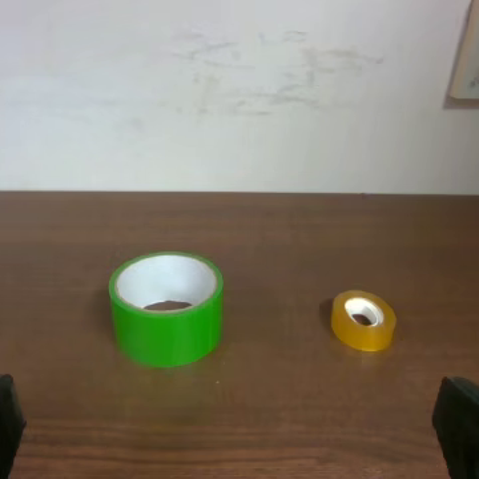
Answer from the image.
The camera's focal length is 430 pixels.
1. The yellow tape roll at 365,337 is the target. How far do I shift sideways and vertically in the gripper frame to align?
Right 108 mm; down 147 mm.
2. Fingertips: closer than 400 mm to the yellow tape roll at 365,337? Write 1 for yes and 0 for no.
1
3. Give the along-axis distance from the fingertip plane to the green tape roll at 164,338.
186 mm.
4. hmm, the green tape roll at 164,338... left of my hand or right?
Left.
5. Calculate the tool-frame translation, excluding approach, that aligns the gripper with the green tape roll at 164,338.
Left 50 mm; down 128 mm.
